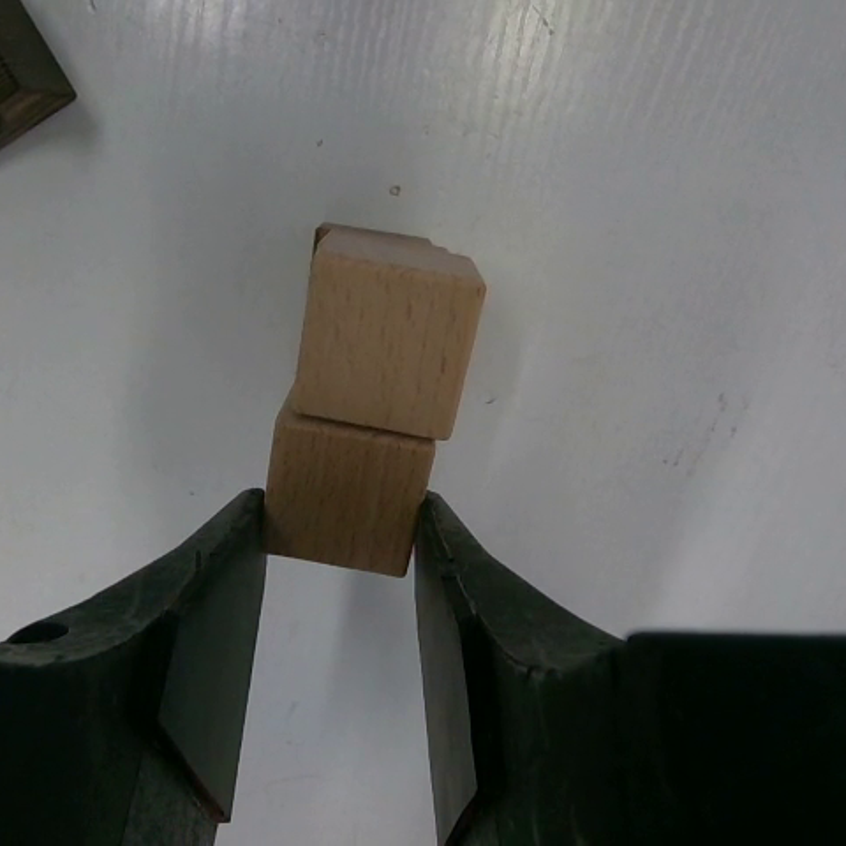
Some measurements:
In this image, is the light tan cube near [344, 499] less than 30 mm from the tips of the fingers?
yes
